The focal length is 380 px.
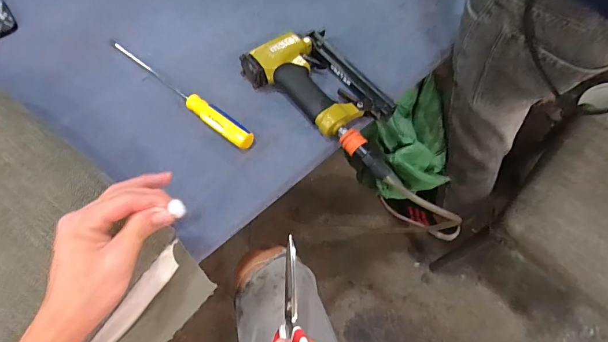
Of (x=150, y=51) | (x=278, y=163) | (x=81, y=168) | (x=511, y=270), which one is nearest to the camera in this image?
(x=81, y=168)

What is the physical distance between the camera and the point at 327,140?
51.1cm

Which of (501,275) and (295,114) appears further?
(501,275)

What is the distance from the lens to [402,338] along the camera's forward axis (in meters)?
1.147

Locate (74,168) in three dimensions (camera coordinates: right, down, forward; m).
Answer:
(-0.262, -0.002, 0.415)

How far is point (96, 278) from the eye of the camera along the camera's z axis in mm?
299

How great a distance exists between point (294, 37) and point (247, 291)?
371 millimetres

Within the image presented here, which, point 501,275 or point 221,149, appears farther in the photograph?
point 501,275

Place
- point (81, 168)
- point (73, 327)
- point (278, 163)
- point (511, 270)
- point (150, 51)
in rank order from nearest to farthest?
point (73, 327) → point (81, 168) → point (278, 163) → point (150, 51) → point (511, 270)

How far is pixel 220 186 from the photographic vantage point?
47.3cm

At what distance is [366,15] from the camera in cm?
62.7

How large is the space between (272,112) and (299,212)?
2.687 ft

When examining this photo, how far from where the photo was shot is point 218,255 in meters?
1.181

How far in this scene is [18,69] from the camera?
0.549 m

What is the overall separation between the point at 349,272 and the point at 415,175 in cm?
58.6

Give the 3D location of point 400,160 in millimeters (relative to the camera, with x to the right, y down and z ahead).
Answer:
(177, -19, 711)

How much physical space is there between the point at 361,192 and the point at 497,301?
51.8cm

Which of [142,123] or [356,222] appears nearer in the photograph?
[142,123]

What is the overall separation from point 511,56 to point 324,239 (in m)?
0.858

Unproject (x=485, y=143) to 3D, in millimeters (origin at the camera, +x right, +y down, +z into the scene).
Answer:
(336, -52, 720)

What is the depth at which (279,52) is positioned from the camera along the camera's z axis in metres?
0.527

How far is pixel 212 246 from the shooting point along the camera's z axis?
0.455 metres

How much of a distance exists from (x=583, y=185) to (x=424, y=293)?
1.812 ft
